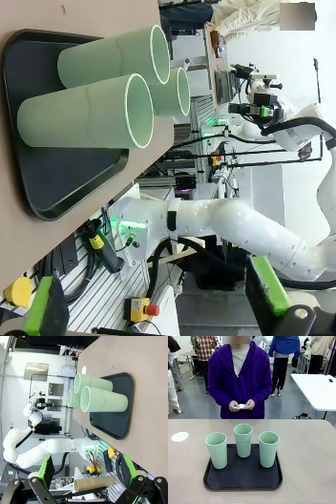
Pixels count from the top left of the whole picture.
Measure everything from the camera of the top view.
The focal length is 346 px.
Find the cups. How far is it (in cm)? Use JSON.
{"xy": [86, 114], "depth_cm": 36.9}
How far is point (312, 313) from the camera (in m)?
0.087
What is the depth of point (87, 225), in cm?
80.0
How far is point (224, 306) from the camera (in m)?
3.694
